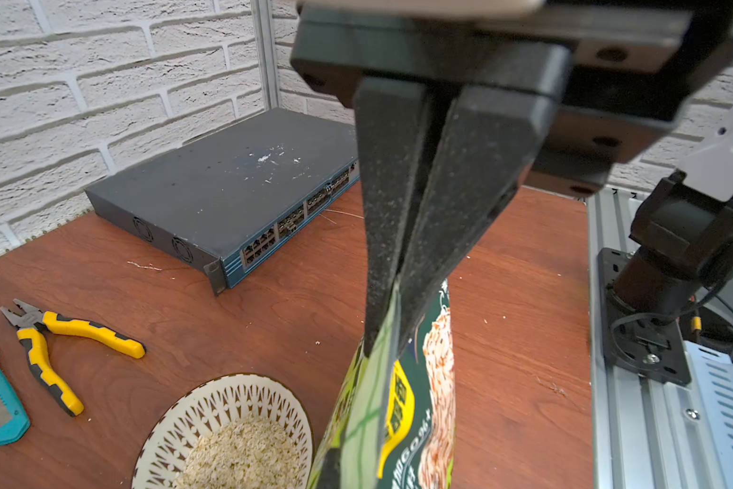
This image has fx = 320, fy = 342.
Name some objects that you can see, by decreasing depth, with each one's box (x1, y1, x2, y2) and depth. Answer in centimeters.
1. black network switch: [86, 109, 358, 294]; 45.0 cm
2. yellow pliers: [0, 299, 146, 417]; 33.0 cm

